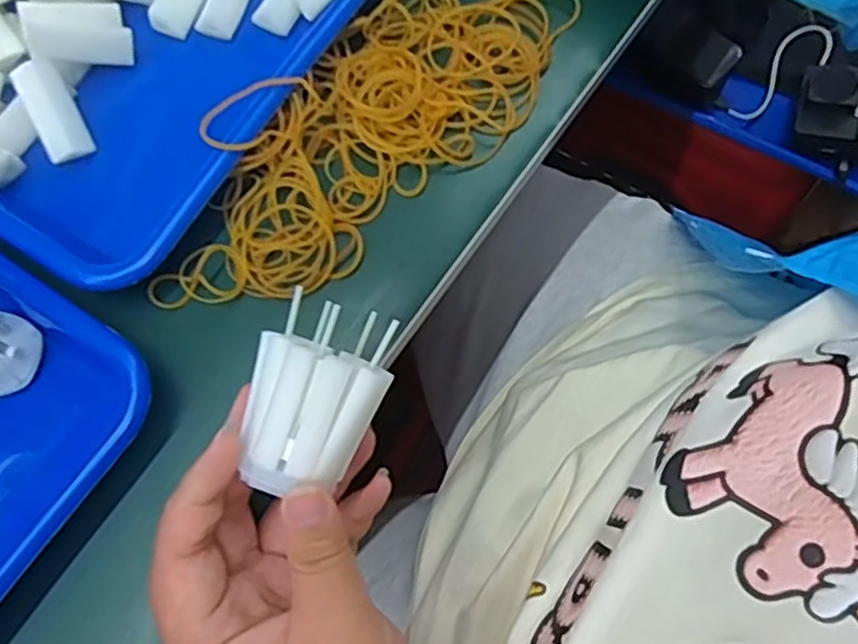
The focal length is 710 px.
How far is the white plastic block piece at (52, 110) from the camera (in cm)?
34.3
